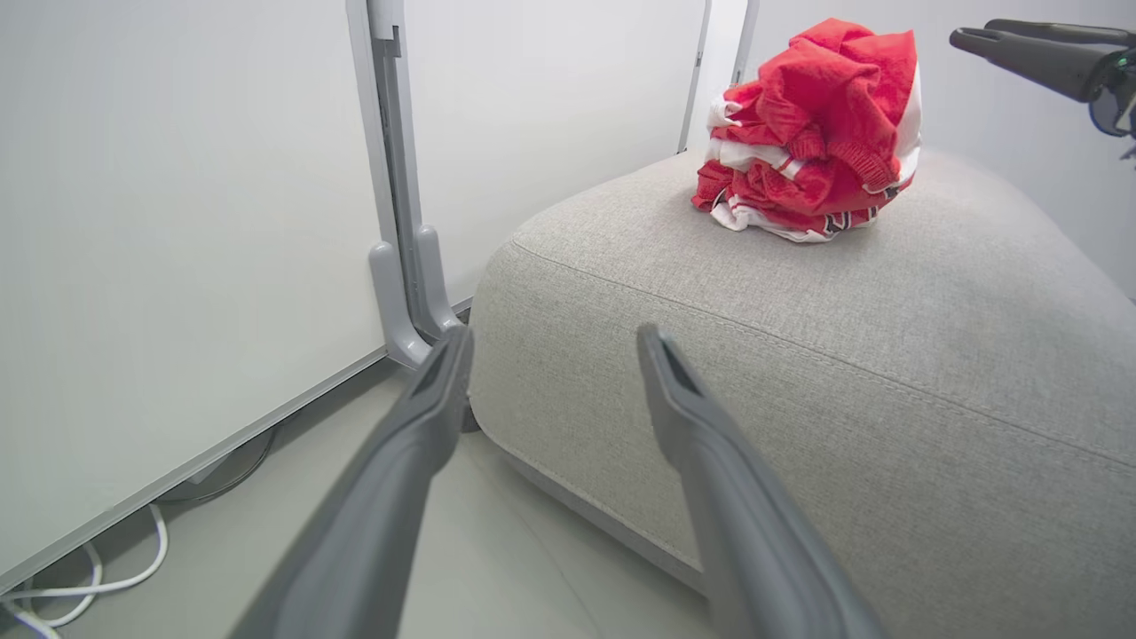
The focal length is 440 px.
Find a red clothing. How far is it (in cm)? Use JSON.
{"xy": [811, 132], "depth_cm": 30.8}
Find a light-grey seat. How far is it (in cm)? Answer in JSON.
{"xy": [800, 372], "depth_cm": 27.1}
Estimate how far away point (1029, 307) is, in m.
0.278
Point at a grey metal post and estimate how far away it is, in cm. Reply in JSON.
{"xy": [398, 222], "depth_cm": 62.8}
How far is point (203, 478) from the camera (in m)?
0.527
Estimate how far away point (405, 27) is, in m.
0.522
